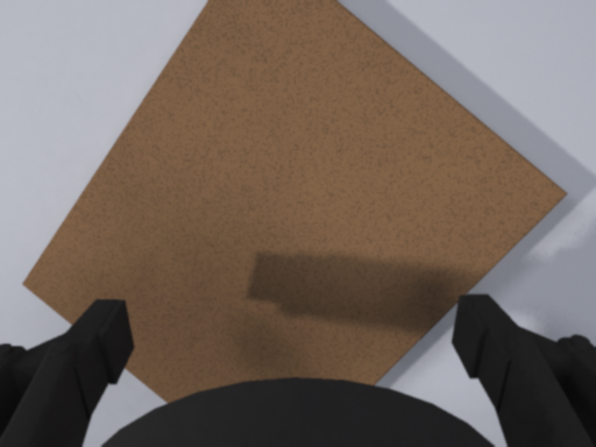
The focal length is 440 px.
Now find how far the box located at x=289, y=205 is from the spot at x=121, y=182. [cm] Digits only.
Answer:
7.1
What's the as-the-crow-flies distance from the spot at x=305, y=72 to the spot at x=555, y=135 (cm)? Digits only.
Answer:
10.1
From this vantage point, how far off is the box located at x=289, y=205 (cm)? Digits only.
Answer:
17.3
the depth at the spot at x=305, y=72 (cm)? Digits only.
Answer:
16.2
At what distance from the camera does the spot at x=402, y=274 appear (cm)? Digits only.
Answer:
17.2
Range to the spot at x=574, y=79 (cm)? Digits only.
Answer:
16.9
